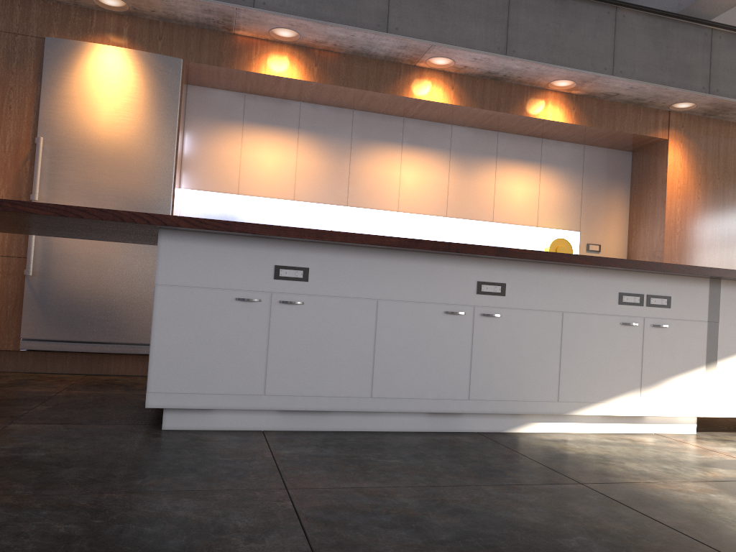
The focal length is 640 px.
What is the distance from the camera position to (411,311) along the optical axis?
10.5ft

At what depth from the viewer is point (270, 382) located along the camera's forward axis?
298cm

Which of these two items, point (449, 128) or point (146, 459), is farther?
point (449, 128)

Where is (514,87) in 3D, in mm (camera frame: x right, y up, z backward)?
(1067, 1817, -5709)

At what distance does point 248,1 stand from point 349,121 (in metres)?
1.51

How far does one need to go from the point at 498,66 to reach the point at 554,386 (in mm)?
3080

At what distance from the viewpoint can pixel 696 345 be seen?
3.66m

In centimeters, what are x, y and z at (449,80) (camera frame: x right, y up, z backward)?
(47, 182, -554)

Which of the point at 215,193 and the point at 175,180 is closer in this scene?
the point at 175,180

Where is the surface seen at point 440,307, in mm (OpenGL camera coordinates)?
(229, -92, -3229)

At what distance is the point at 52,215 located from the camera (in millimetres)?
2639

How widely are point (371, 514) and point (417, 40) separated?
402 centimetres

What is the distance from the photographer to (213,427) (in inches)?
117

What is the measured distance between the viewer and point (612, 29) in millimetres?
5433

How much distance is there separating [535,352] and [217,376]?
1.63 meters

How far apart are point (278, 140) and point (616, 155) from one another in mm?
3483

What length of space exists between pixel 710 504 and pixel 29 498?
2.19 m

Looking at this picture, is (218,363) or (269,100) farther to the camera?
(269,100)

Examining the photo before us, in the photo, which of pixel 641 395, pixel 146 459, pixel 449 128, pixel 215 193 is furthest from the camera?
pixel 449 128

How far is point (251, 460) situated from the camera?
244 cm

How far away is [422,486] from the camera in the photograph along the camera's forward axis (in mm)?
2223

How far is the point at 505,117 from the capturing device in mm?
5812

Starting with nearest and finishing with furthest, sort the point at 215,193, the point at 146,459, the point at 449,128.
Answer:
the point at 146,459
the point at 215,193
the point at 449,128
